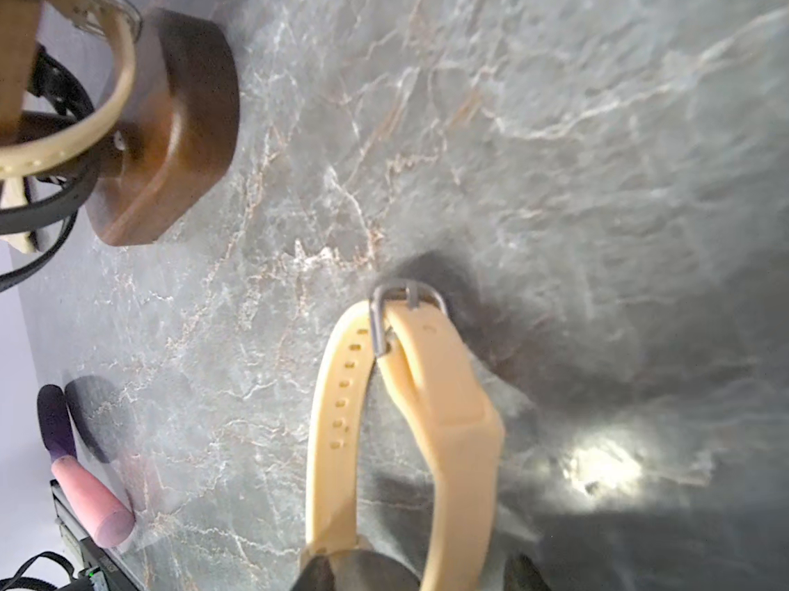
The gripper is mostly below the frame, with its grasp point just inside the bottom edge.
In the direction the fingers point, how far is the tan rubber-strap wristwatch seen at <404, 332> ahead of the jaws? Use a full sentence.
Looking down the gripper's axis, the fingertips are behind the tan rubber-strap wristwatch seen at <404, 332> by 16 millimeters.
How far must the arm move sideways so the gripper is aligned with the tan rubber-strap wristwatch seen at <404, 332>? Use a full sentence.
The left-right offset of the tan rubber-strap wristwatch seen at <404, 332> with respect to the end effector is 3 millimeters to the left.
Is the brown wooden stand seen at <181, 117> within a radius of 60 millimeters around the gripper fingertips?
no
